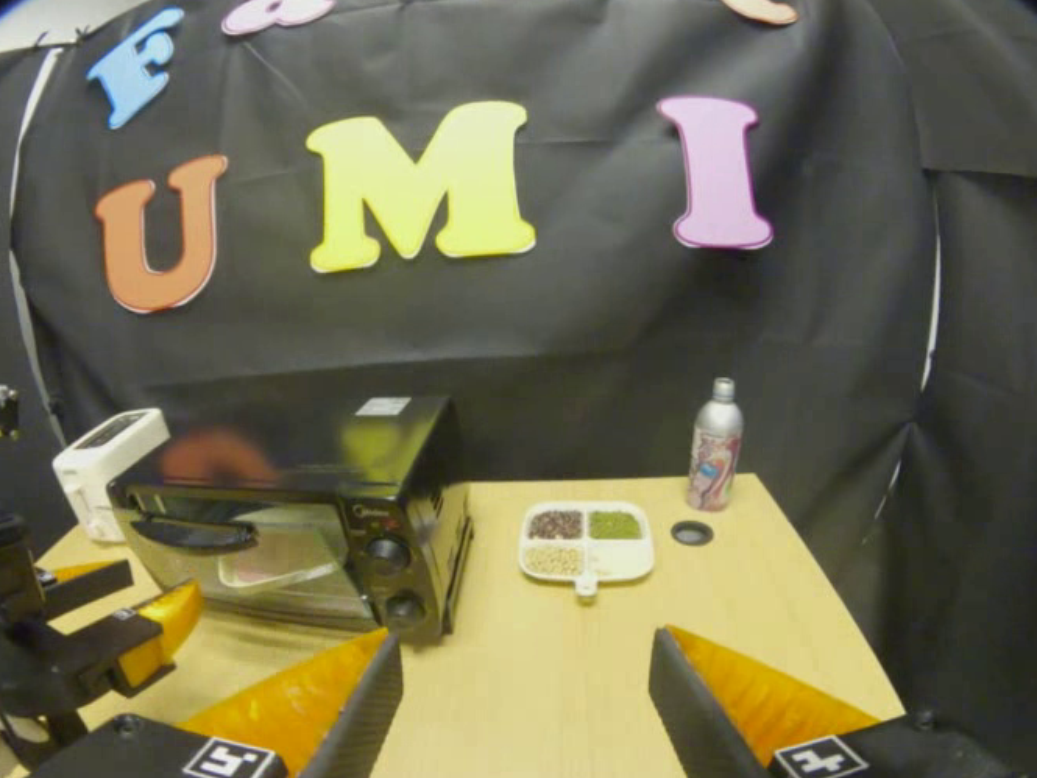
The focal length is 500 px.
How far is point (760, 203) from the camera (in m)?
0.649
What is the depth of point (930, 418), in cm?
70.0
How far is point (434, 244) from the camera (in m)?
0.722
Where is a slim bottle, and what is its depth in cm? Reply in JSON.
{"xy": [718, 424], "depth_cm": 61.1}
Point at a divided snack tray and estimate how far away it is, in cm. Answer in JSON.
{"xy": [585, 538], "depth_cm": 59.6}
